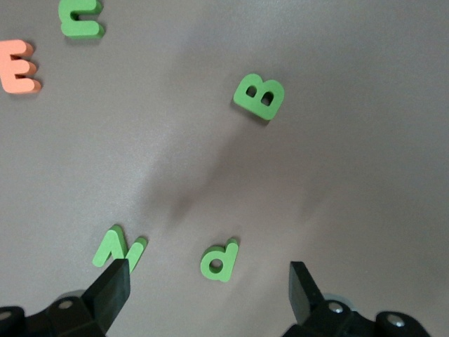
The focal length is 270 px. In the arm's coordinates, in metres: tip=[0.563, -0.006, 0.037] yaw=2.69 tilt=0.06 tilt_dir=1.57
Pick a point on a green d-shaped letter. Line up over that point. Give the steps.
Green d-shaped letter: at (219, 260)
Where the gripper would land: (211, 248)
Gap right in the picture ≈ 0.006 m
Gap up in the picture ≈ -0.013 m
Picture right, in the arm's axes = (cos(yaw), sin(yaw)) = (cos(2.69), sin(2.69)) = (-0.900, 0.436)
Picture up, in the arm's axes = (-sin(yaw), cos(yaw)) = (-0.436, -0.900)
Move = gap right × picture right + gap up × picture up = 0.006 × (-0.900, 0.436) + (-0.013) × (-0.436, -0.900) = (0.000, 0.014) m
Target = tip + move = (0.563, -0.006) + (0.000, 0.014) = (0.563, 0.008) m
Distance to move = √(0.000² + 0.014²) = 0.014 m
Lined up before moving (within 0.02 m)? 0.014 < 0.02, so yes
